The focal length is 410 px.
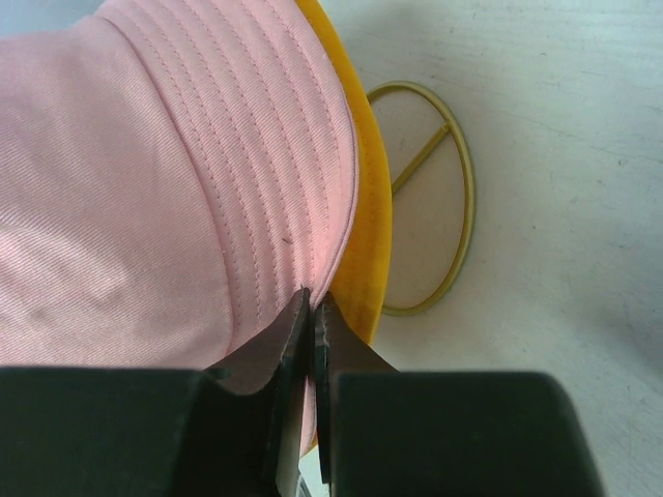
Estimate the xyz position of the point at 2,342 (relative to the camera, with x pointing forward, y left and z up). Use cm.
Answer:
(12.5, 10.3, -2.7)

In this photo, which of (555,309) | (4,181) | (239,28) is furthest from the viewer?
(555,309)

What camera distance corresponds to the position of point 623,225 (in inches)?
5.62

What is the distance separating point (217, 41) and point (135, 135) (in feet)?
0.14

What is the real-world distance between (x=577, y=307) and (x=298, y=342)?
0.12m

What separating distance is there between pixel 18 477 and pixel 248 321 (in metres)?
0.12

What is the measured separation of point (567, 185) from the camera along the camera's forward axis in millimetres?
159

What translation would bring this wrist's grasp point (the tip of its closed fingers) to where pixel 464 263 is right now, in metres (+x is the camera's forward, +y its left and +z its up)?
(0.059, -0.075, 0.012)

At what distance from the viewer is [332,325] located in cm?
10.5

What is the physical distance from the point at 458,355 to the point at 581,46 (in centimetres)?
15.1

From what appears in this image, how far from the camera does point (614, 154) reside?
0.14 metres

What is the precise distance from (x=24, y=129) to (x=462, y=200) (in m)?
0.18

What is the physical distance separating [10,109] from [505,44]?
7.35 inches

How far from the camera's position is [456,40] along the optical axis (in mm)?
200

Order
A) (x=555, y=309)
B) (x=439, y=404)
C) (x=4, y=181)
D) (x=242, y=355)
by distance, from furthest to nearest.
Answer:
(x=555, y=309) > (x=4, y=181) > (x=242, y=355) > (x=439, y=404)

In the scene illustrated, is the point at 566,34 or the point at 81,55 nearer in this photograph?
the point at 81,55

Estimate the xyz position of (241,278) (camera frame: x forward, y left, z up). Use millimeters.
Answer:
(140, 31, -8)

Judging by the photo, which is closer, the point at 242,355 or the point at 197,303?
the point at 242,355

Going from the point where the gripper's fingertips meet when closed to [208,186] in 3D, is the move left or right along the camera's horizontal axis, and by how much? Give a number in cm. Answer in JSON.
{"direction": "left", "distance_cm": 3.3}

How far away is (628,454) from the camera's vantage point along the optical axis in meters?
0.15

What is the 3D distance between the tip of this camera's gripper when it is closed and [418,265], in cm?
10.6

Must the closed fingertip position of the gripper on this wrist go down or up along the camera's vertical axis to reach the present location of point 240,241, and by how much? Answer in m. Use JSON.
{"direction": "up", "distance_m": 0.021}

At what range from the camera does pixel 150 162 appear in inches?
4.93

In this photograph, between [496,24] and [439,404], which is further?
[496,24]

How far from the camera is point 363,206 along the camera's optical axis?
14.4 centimetres

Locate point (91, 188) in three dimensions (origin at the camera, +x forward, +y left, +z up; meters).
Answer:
(0.119, 0.071, 0.019)

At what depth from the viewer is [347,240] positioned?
13.1 cm
